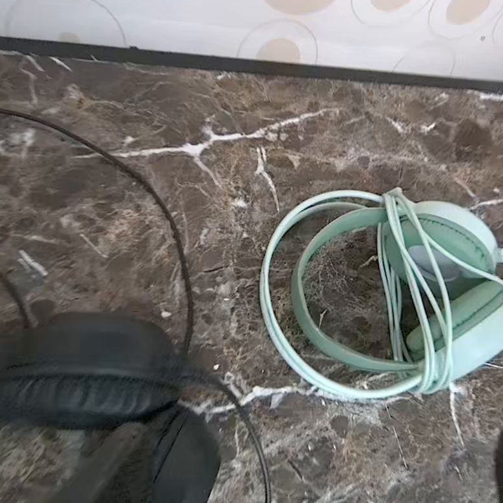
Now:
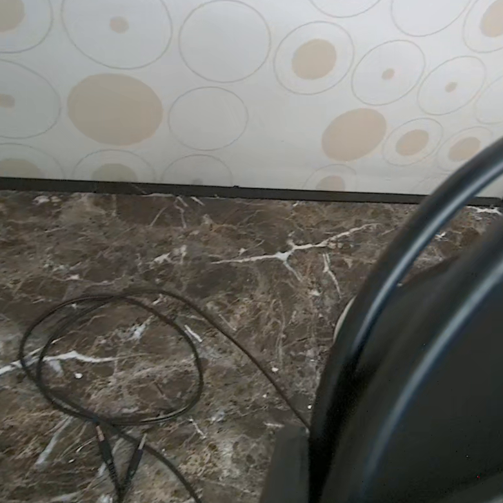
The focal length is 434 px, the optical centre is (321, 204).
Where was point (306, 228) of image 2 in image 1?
[234, 111]
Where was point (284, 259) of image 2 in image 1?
[196, 154]
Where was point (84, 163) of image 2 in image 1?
out of view
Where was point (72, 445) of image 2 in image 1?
out of view
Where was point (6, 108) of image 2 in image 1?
out of view
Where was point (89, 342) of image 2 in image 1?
out of view
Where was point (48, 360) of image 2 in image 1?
out of view
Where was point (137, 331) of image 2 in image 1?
out of view
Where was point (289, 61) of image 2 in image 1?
out of view
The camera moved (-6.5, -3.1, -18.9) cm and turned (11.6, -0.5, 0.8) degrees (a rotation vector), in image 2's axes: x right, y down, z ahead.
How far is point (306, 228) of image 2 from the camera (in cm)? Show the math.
In image 1: (234, 111)
Lens distortion: small, but non-square pixels can throw off triangulation
Depth ≈ 65.4 cm
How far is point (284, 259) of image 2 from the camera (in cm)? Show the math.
In image 1: (196, 154)
Lens distortion: small
Corrected for the turn = (196, 154) rotated by (-11.6, 0.5, -0.8) degrees = (200, 244)
Shift in x = 200 - 284 = -84 px
Pixels from centre = 200 - 321 = -121 px
Depth = (focal length × move right - pixels from centre × move ahead) / shift = (434 × (-6.5) - (-121) × (-18.9)) / (-84) = (-2821 - 2286.9) / (-84) = -5107.9 / (-84) = 60.8 cm
